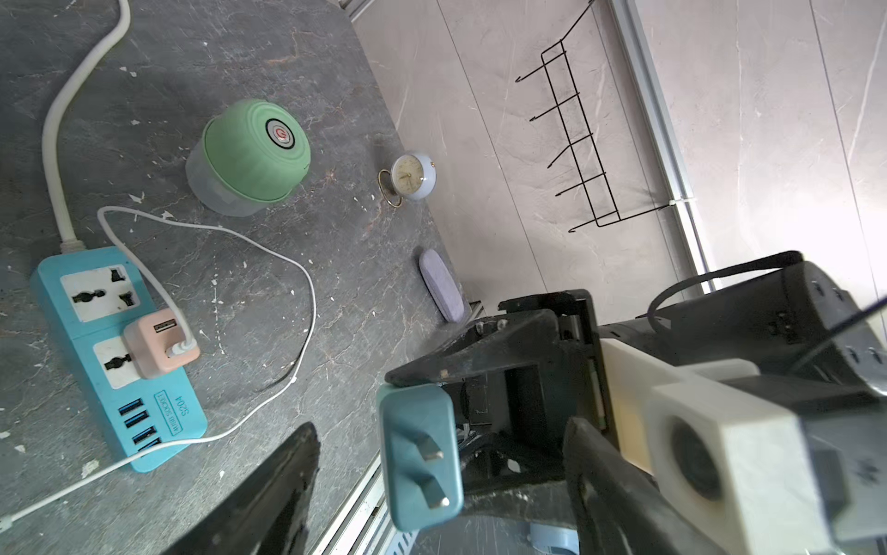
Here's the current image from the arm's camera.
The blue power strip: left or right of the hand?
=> left
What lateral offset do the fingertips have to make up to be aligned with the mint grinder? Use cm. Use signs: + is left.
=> +17.4
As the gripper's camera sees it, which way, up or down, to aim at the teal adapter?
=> down
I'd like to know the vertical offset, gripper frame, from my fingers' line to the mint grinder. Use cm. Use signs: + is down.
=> -4.5
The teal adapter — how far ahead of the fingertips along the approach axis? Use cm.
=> 1.4
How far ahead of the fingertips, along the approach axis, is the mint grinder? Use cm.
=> 23.0
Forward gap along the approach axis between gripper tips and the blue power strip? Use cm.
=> 11.2
